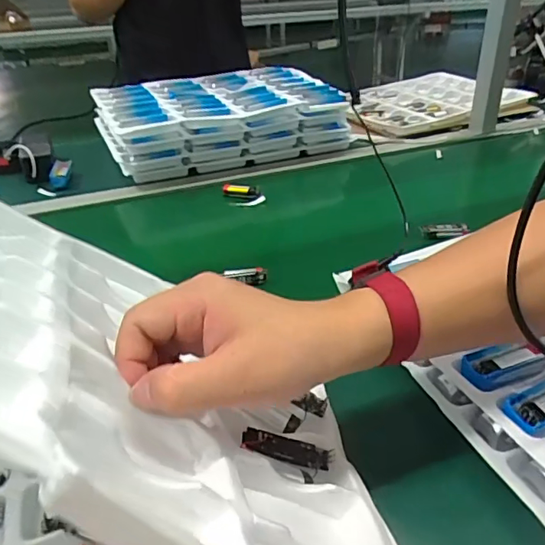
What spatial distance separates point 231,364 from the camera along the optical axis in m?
0.26

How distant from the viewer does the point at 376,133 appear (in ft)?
3.60

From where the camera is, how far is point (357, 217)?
0.96 meters

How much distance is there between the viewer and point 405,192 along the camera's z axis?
893mm

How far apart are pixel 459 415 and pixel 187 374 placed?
0.26 metres

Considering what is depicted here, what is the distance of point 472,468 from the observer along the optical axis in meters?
0.39

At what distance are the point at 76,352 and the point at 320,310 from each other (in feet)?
0.44

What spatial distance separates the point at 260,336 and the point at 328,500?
128 mm

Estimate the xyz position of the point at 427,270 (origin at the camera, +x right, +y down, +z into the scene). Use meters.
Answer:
(0.099, -0.001, 0.330)

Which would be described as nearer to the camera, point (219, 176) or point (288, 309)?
point (288, 309)

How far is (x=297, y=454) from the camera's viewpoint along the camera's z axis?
35.7 centimetres

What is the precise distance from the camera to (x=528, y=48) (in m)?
1.36

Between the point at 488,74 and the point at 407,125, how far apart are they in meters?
0.21

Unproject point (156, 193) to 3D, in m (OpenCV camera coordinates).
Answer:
(-0.198, -0.135, 0.879)

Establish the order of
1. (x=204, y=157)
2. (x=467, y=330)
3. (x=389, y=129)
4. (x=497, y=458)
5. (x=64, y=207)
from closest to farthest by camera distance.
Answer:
(x=467, y=330) < (x=497, y=458) < (x=64, y=207) < (x=204, y=157) < (x=389, y=129)

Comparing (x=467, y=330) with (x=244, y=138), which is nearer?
(x=467, y=330)

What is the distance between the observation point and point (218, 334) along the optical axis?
0.28m

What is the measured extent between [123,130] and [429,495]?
2.417ft

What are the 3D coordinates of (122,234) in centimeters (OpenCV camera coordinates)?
(-26.5, -6.7, 91.2)

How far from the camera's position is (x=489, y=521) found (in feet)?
1.20

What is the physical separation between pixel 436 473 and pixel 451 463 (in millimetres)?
15

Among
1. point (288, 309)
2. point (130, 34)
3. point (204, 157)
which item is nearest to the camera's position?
point (288, 309)

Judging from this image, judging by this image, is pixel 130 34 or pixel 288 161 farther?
pixel 130 34
